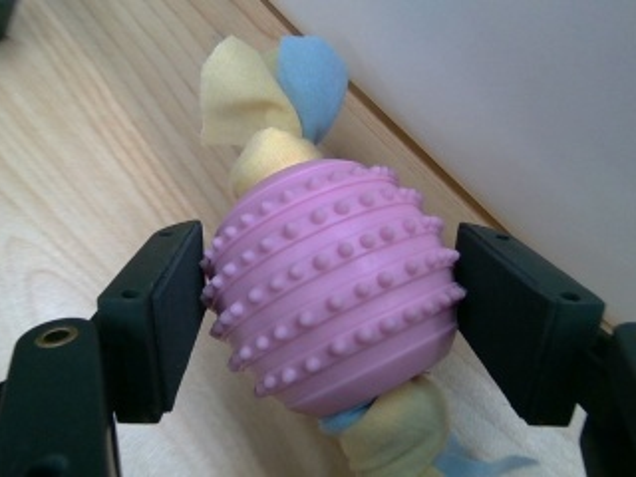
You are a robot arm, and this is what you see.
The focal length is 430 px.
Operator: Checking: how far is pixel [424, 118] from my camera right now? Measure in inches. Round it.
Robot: About 6 inches from the camera.
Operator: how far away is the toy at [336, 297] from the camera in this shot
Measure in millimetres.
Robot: Looks like 76 millimetres.
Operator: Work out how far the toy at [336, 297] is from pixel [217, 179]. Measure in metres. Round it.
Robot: Approximately 0.10 metres.
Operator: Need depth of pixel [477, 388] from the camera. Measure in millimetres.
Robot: Estimated at 145 millimetres.
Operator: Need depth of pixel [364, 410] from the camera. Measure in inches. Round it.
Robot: Close to 3 inches.
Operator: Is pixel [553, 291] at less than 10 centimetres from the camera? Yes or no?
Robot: Yes.
